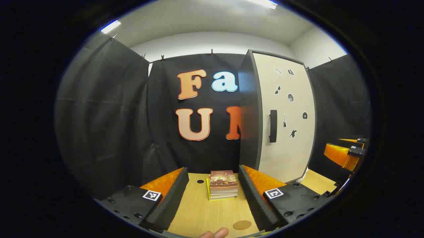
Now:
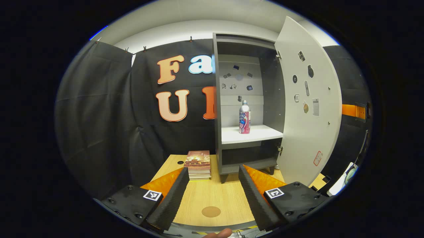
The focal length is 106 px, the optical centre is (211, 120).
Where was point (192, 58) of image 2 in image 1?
[215, 74]
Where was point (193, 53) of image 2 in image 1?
[215, 68]
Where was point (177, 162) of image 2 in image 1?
[197, 181]
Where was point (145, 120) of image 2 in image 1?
[162, 137]
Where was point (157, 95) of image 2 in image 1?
[177, 111]
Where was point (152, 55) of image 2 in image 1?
[171, 66]
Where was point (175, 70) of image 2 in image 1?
[197, 86]
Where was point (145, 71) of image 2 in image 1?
[163, 83]
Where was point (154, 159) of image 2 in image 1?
hidden
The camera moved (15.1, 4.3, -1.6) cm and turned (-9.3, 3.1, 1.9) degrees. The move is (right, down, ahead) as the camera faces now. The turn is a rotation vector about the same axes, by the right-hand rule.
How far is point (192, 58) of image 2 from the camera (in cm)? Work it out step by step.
In image 1: (215, 74)
Lens distortion: too large to triangulate
Depth by eye ≈ 84.5 cm
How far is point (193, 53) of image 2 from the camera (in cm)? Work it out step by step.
In image 1: (215, 68)
Lens distortion: too large to triangulate
Depth by eye ≈ 83.9 cm
